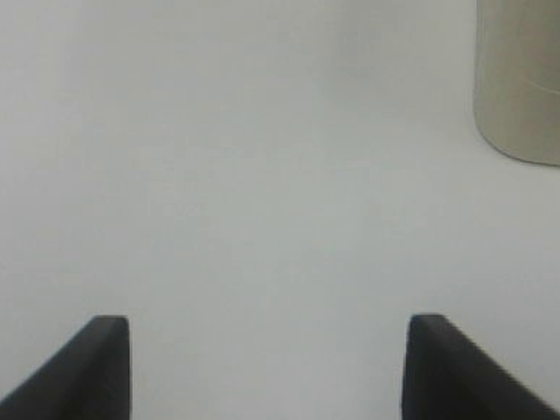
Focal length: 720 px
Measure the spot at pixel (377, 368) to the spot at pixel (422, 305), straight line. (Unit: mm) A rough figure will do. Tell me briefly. Roughly 37 millimeters in a straight line.
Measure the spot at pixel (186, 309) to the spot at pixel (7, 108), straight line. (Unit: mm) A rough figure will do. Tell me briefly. Roughly 150 millimeters in a straight line.
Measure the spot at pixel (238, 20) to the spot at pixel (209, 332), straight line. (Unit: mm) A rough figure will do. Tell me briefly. Roughly 186 millimeters in a straight line.
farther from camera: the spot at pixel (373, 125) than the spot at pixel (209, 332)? Yes
